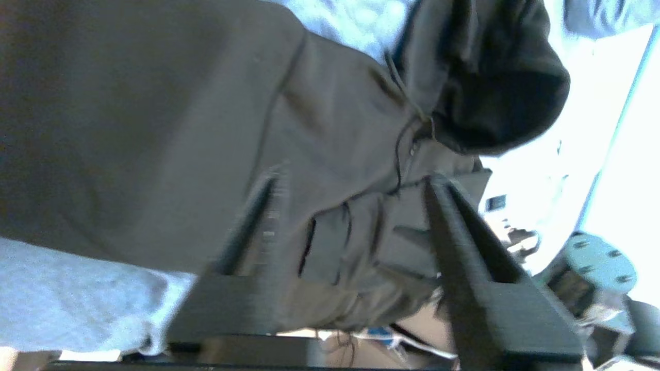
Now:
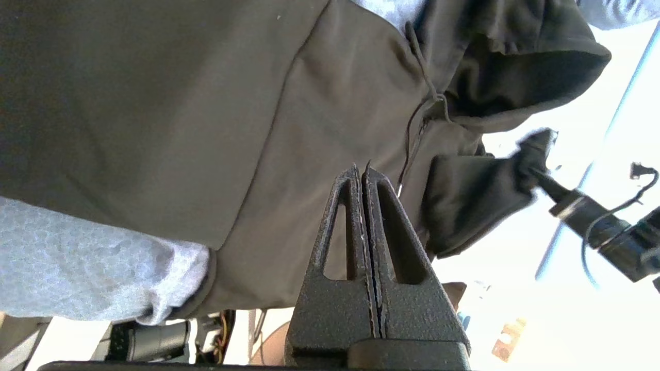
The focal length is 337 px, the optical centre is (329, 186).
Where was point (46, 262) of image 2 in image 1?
[48, 298]
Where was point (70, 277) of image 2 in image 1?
[71, 311]
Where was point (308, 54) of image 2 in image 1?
[289, 90]
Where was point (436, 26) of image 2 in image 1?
[417, 51]
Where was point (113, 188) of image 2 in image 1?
[107, 226]
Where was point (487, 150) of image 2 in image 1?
[484, 166]
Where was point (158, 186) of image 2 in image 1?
[149, 221]
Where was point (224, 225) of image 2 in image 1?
[215, 254]
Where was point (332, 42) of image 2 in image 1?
[311, 77]
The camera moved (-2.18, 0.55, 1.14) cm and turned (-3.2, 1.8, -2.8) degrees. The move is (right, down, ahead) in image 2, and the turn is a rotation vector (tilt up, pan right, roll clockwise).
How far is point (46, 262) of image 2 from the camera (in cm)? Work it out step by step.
Match in image 1: (48, 298)
Lens distortion: small
Corrected for the turn = (48, 298) rotated by (3.2, -1.8, 2.8) degrees = (29, 266)
Parallax in x = 29 − 46 = -17 px
Pixels from centre = 29 − 329 = -300 px
Depth = (focal length × move right − pixels from centre × move ahead) ÷ parallax = (337 × (-2.18) − (-300) × 1.14) ÷ (-17) = (-734.66 − (-342)) ÷ (-17) = -392.66 ÷ (-17) = 23.1 cm
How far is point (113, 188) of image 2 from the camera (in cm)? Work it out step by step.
Match in image 1: (107, 226)
Lens distortion: small
Corrected for the turn = (107, 226) rotated by (3.2, -1.8, 2.8) degrees = (91, 196)
Parallax in x = 91 − 113 = -22 px
Pixels from centre = 91 − 329 = -238 px
Depth = (focal length × move right − pixels from centre × move ahead) ÷ parallax = (337 × (-2.18) − (-238) × 1.14) ÷ (-22) = (-734.66 − (-271.32)) ÷ (-22) = -463.34 ÷ (-22) = 21.1 cm
